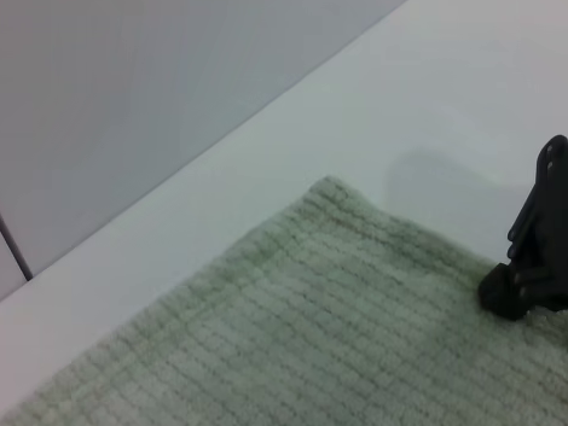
Which is closer: pixel column 279, row 54, the towel at pixel column 277, row 385? Answer in a sentence. In the depth comparison of pixel column 279, row 54 and the towel at pixel column 277, row 385, the closer one is the towel at pixel column 277, row 385.
What distance is pixel column 143, row 149 from the camera at? Answer in a sentence. The z-distance from the camera to pixel column 143, row 149 is 42.9 cm.
Report the point-to-point distance between pixel column 284, row 381 and the towel at pixel column 277, row 385. Answer in a sentence. As the crow flies, pixel column 284, row 381 to the towel at pixel column 277, row 385 is 0.4 cm.
What's the 3D distance pixel column 110, row 184 to pixel column 71, row 298? Answer in a sentence. Measured point to point, pixel column 110, row 184 and pixel column 71, row 298 are 7.2 cm apart.
what is distance of pixel column 110, row 184 to the camera
Answer in a sentence. From where the picture was taken, pixel column 110, row 184 is about 42.2 cm away.
Of pixel column 411, row 3 and pixel column 71, row 298, which one is farther from the camera? Answer in a sentence. Between pixel column 71, row 298 and pixel column 411, row 3, the greater distance from the camera belongs to pixel column 411, row 3.
Pixel column 134, row 92 and pixel column 411, row 3: distance? Answer in a sentence. The distance of pixel column 134, row 92 from pixel column 411, row 3 is about 26.2 cm.
